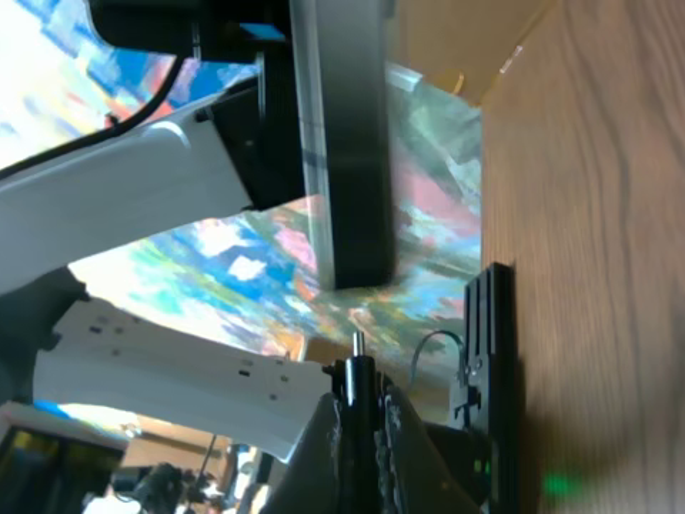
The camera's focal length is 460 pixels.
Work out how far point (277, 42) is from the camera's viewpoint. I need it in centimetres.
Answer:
Roughly 21.8 cm.
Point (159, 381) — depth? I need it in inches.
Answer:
Roughly 12.0 in.
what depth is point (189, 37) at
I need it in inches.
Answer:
Roughly 8.5 in.
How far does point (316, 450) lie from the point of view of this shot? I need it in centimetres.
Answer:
Roughly 7.2 cm.
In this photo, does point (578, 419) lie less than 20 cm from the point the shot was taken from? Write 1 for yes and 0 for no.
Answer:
0
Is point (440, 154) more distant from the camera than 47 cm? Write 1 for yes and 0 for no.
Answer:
1
